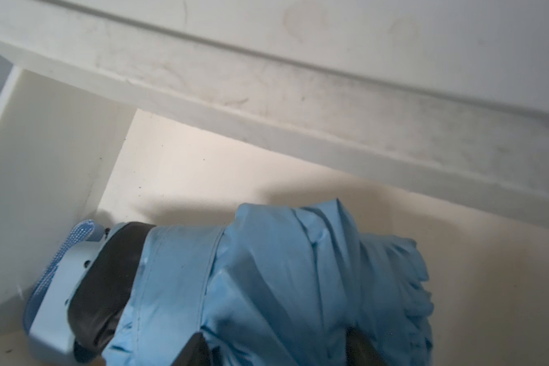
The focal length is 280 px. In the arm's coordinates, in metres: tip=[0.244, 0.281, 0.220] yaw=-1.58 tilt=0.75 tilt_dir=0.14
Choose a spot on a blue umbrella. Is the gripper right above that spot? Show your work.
Blue umbrella: at (275, 290)
Where the gripper would land: (269, 342)
Error right in the image ≈ 0.004 m
Error up in the image ≈ 0.017 m
Image right, in the arm's axes = (cos(yaw), sin(yaw)) = (cos(-1.58), sin(-1.58)) = (-0.009, -1.000)
Image up, in the arm's axes = (-sin(yaw), cos(yaw)) = (1.000, -0.009)
Move = error right × image right + error up × image up = 0.004 × (-0.009, -1.000) + 0.017 × (1.000, -0.009) = (0.017, -0.004) m
Target = tip + move = (0.244, 0.281) + (0.017, -0.004) = (0.261, 0.277) m
Distance to move = √(0.017² + (-0.004)²) = 0.017 m
Lined up (within 0.02 m)? 0.017 < 0.02, so yes
